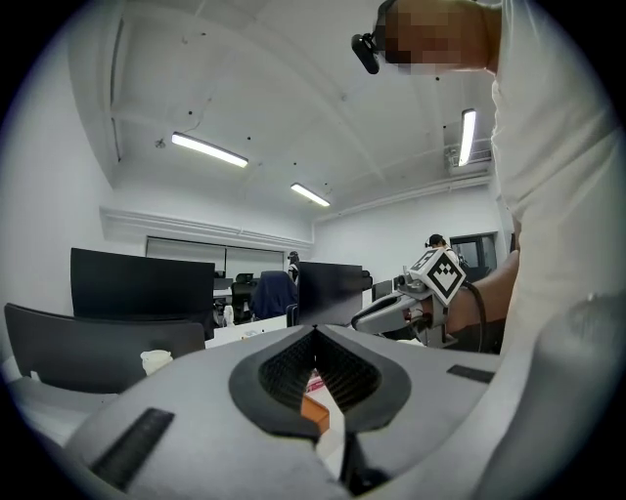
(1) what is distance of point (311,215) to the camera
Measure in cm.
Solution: around 506.9 cm
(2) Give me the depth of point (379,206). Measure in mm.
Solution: around 3657 mm
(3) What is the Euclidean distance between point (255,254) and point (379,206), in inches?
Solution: around 143.9 in
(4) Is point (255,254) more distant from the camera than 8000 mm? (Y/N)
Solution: N
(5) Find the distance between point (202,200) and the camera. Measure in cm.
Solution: around 273.2 cm
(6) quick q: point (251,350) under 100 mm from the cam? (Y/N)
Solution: Y
